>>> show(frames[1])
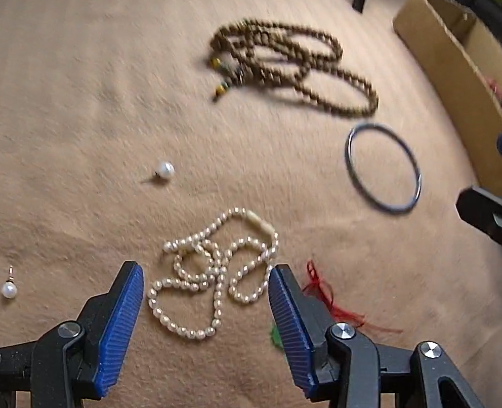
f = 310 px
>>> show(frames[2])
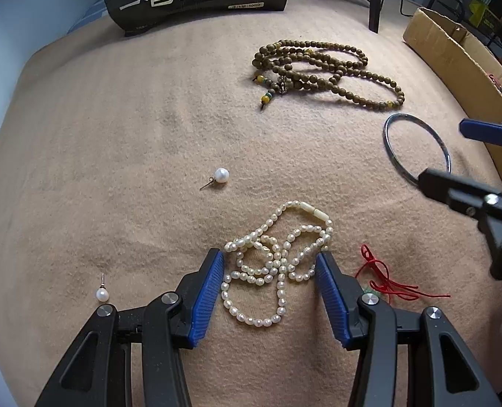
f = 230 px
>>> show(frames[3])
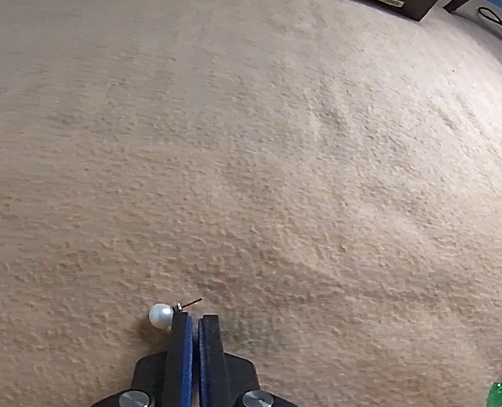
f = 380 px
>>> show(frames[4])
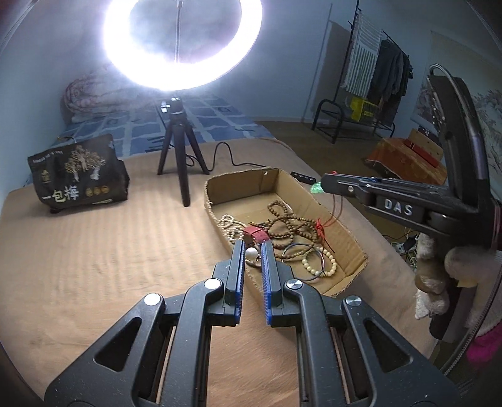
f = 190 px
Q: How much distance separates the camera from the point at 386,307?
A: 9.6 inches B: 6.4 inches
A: A
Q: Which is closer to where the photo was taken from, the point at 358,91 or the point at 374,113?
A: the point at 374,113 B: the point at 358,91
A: B
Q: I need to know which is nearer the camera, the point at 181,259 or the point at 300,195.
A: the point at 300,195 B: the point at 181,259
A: B
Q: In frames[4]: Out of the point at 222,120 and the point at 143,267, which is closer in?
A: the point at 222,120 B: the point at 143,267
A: B
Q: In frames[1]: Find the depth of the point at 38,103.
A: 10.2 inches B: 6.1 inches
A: B
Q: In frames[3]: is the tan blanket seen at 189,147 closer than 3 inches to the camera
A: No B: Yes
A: A
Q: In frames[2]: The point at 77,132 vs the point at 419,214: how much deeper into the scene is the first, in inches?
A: 1.1 inches
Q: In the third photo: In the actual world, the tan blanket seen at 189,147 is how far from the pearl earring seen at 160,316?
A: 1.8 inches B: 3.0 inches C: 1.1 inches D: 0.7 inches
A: B
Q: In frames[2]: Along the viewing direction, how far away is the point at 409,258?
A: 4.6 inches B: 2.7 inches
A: A
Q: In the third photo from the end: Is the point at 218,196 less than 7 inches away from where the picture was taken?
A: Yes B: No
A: A
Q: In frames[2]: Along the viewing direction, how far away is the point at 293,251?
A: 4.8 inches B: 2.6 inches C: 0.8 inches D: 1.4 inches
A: A
